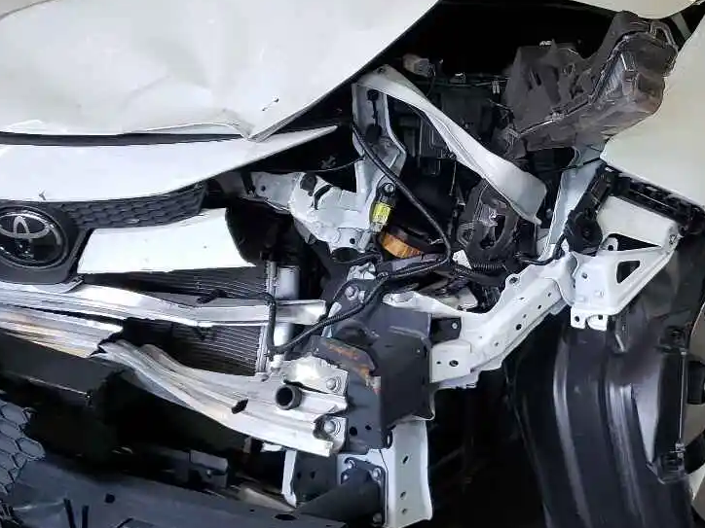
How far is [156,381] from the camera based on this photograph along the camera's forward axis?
1811mm

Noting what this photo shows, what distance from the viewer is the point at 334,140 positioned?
1800 millimetres

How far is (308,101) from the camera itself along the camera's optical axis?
163cm

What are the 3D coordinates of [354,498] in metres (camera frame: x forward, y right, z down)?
(1.75, 0.01, 0.34)

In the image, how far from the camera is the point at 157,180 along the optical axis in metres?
1.72

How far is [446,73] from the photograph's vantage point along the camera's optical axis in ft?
5.99

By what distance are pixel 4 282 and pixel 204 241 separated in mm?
369

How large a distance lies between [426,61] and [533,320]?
1.41ft

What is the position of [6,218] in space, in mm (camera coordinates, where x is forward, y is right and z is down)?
(1860, -523, -72)

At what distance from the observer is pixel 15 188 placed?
1820mm

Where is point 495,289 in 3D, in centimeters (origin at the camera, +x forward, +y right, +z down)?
(173, 21, 4)

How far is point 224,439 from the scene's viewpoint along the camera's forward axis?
1914mm

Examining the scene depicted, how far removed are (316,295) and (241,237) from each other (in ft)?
0.49

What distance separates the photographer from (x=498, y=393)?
74.6 inches

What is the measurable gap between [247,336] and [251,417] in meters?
0.15

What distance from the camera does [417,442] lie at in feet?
5.75

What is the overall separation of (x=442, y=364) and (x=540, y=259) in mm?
213

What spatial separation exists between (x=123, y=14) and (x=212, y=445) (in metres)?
0.71
